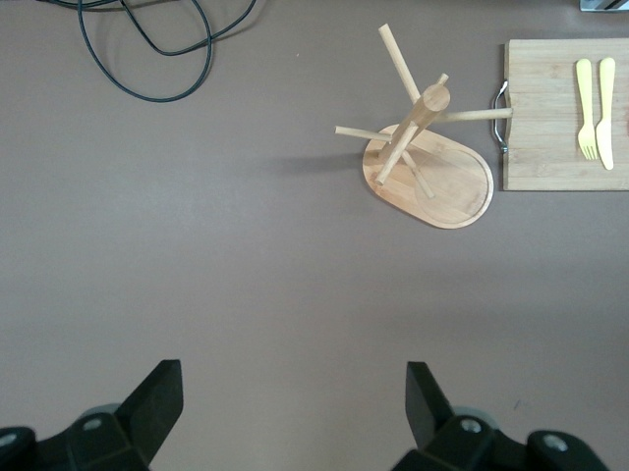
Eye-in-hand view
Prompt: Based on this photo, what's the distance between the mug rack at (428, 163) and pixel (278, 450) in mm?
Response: Around 542 millimeters

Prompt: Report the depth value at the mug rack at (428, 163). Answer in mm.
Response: Around 614 millimeters

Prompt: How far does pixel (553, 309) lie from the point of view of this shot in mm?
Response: Around 627 millimeters

